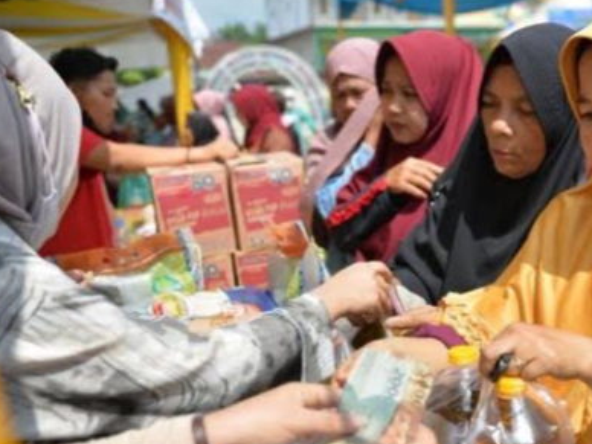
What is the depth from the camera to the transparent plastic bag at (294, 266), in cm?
202.1
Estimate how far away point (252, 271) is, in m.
2.984
